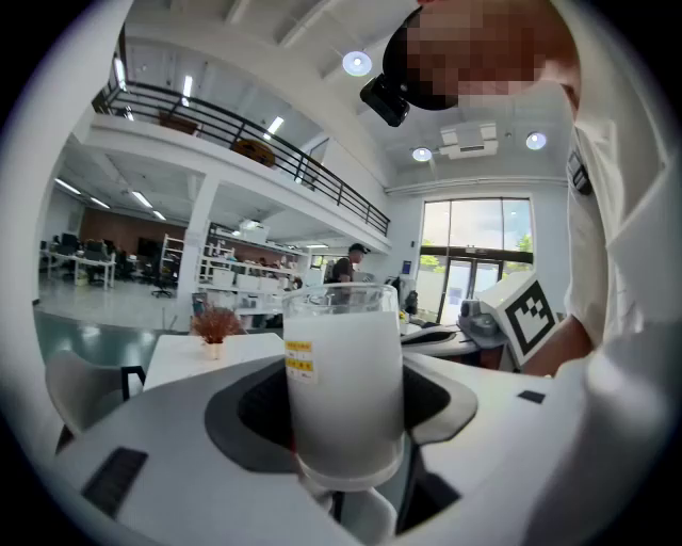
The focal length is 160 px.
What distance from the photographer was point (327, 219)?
11.757ft

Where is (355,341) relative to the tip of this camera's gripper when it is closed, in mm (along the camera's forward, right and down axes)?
(-33, -1, -19)

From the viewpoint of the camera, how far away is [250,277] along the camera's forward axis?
8.451ft

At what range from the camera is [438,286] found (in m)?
4.419

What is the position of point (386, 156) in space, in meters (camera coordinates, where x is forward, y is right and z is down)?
(4.646, 1.503, -3.967)

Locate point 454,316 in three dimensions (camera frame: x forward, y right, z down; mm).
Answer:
(4057, 3283, 1256)

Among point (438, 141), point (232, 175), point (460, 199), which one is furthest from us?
point (460, 199)

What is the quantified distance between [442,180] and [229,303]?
6.349 meters

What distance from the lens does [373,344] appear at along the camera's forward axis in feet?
0.259

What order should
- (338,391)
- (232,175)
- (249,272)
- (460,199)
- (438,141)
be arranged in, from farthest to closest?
(460,199) → (438,141) → (249,272) → (232,175) → (338,391)

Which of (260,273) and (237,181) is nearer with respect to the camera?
(237,181)

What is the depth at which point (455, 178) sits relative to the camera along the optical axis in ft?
12.670

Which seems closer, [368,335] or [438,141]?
[368,335]

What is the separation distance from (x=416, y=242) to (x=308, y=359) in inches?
208.80

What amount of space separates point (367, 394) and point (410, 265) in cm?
514.3

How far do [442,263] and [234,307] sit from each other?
5.424m

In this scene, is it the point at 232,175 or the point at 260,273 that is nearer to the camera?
the point at 232,175

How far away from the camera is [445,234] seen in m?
4.440

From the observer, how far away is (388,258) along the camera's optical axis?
203.26 inches

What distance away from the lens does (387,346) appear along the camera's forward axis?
0.082 m

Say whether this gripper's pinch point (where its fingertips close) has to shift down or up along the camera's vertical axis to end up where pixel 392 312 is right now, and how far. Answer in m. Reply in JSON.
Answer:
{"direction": "up", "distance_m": 0.030}

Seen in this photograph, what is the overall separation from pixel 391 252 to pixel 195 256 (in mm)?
5002

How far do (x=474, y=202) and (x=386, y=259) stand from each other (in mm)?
3452

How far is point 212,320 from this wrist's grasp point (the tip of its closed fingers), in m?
0.703

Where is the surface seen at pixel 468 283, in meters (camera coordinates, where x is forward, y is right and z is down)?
(3.952, 3.654, 0.287)

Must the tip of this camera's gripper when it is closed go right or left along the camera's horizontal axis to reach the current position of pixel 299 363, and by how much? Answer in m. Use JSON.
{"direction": "left", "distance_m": 0.031}

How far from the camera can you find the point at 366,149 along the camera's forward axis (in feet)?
13.276
